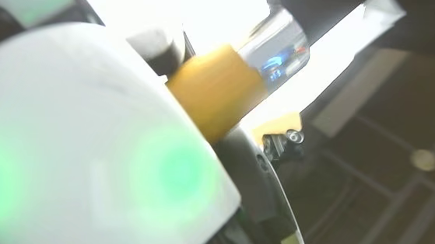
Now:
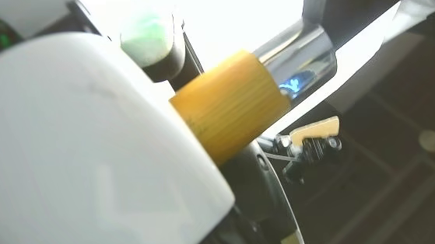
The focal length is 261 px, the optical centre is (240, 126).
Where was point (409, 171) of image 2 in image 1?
[408, 193]
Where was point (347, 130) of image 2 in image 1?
[338, 154]
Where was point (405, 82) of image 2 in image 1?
[391, 103]
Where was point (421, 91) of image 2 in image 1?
[408, 110]
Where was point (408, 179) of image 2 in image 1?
[408, 202]
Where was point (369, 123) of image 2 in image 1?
[360, 146]
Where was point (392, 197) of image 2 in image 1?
[394, 222]
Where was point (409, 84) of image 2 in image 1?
[396, 104]
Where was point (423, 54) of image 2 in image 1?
[405, 75]
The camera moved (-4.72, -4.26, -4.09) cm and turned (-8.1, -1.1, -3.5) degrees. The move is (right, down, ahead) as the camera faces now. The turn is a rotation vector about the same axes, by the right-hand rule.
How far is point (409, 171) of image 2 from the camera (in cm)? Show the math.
In image 1: (408, 193)
Lens distortion: too large to triangulate
Depth by eye ≈ 202.1 cm
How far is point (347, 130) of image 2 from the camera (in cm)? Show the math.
In image 1: (338, 154)
Lens distortion: small
With the camera's turn undone = (338, 154) rotated by (8.1, 1.1, 3.5) degrees = (342, 123)
Shift in y = 123 − 130 = -7 px, too small to triangulate
Depth by eye ≈ 212.3 cm
